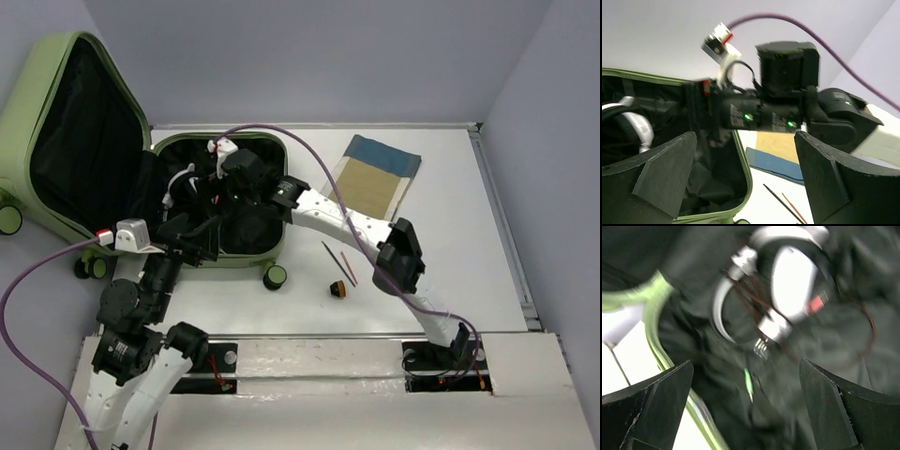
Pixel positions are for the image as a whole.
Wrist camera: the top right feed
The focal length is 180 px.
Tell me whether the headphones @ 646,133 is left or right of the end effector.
Easy: left.

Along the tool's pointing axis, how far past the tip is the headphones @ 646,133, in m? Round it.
Something like 0.12m.

